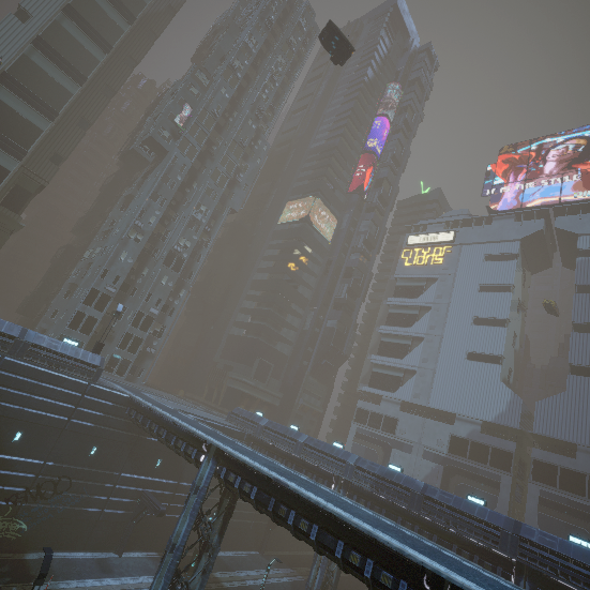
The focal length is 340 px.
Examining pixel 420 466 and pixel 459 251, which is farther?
pixel 459 251

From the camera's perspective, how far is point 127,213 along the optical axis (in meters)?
45.1

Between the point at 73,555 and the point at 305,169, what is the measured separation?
73.4 m

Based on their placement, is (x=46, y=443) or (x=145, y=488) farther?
(x=145, y=488)

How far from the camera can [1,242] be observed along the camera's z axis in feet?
125

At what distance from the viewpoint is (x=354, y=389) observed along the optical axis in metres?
79.0

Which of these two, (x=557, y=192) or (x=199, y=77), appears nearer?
(x=199, y=77)

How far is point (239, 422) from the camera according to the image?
4052 cm

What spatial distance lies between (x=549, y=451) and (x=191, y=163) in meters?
62.5

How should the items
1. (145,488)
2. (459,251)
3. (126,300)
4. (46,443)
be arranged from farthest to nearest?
1. (459,251)
2. (126,300)
3. (145,488)
4. (46,443)

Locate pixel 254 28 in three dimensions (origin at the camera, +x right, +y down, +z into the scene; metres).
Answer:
(-6.72, -44.03, 56.20)

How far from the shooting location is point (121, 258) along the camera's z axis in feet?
138

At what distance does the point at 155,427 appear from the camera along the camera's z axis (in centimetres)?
2517

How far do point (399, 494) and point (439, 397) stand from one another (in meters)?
30.0

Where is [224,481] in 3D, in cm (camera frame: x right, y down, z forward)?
(-394, 1038, 1917)

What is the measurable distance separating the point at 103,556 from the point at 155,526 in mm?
4677

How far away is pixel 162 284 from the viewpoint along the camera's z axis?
46.1 metres

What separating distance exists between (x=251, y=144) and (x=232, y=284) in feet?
84.9

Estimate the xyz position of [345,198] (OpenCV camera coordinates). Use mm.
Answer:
(11373, -21800, 77282)

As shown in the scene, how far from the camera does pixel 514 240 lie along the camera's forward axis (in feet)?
189

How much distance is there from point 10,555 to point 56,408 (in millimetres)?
9851

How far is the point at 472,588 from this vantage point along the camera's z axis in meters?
10.6

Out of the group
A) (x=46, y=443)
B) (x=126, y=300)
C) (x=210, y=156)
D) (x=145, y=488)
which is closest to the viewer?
(x=46, y=443)
